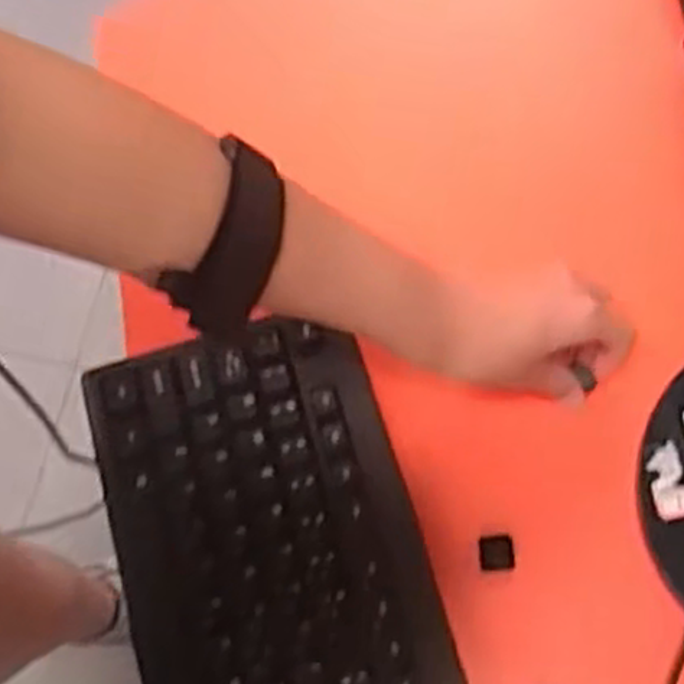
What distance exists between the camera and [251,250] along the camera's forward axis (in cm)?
40.8

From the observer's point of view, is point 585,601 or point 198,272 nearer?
point 198,272

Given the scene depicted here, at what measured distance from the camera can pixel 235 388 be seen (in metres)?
0.552

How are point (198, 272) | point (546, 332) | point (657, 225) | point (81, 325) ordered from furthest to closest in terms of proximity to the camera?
point (81, 325) > point (657, 225) > point (546, 332) > point (198, 272)

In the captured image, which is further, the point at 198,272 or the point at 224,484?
the point at 224,484

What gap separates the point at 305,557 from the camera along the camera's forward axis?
522 mm

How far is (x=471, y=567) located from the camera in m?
0.538

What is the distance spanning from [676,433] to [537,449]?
2.91 inches

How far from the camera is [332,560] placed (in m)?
0.520

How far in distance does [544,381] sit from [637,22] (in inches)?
11.86

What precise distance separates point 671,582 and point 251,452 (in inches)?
8.70

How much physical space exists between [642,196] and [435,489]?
311 mm

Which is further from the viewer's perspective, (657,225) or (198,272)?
(657,225)

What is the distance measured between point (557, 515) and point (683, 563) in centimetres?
6.8

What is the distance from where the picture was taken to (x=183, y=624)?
0.524 metres

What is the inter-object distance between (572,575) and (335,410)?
5.72 inches

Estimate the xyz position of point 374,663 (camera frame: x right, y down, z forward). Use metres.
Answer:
(0.016, 0.149, 0.502)

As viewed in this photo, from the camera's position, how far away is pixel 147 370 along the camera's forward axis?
1.844 feet

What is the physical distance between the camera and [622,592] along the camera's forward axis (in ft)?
1.732

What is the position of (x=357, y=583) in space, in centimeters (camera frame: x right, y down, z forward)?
(0.8, 11.5, 51.4)

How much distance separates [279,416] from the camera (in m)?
0.543

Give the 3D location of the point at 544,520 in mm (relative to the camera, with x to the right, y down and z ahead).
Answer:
(103, 91, 535)

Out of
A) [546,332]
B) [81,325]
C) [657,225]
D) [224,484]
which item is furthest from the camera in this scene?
[81,325]
